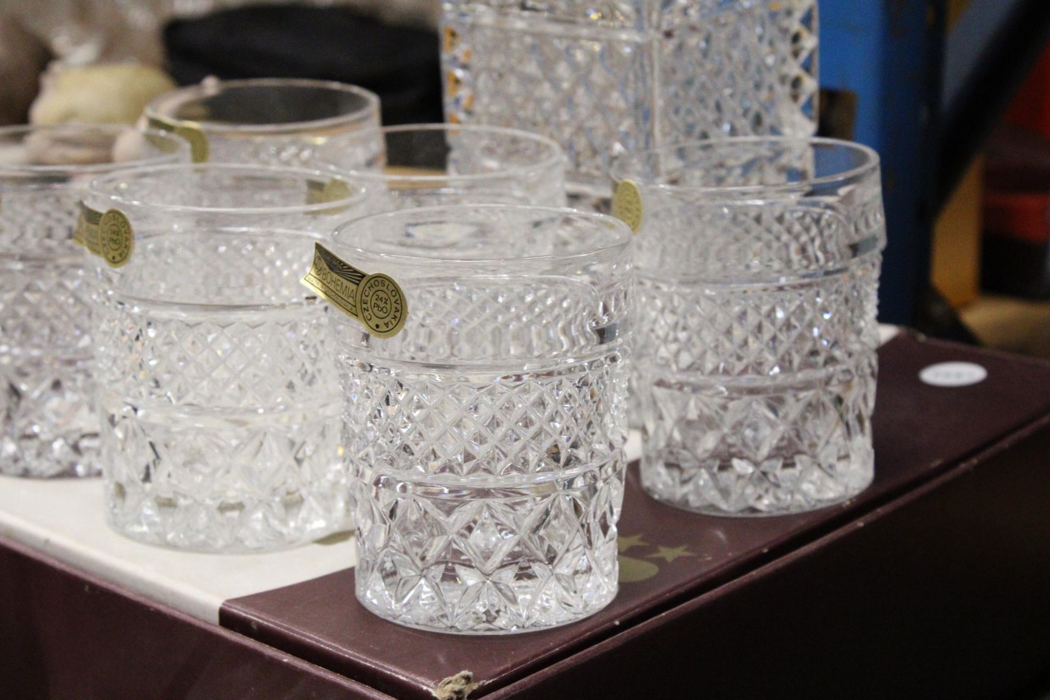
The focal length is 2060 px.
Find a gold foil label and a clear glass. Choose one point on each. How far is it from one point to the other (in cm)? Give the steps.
Gold foil label: at (358, 293), depth ≈ 51.4 cm
Clear glass: at (488, 415), depth ≈ 51.1 cm
Offset across the image ≈ 4.5 cm
Depth offset = 51.4 - 51.1 = 0.3 cm
Total distance = √(offset across the image² + depth offset²) = √(4.5² + 0.3²) = 4.5 cm
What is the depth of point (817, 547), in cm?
57.5
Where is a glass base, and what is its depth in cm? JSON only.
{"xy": [487, 553], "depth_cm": 51.9}
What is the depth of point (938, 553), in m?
0.623
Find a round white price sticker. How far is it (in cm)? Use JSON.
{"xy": [954, 374], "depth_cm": 71.3}
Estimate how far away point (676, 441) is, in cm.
59.9
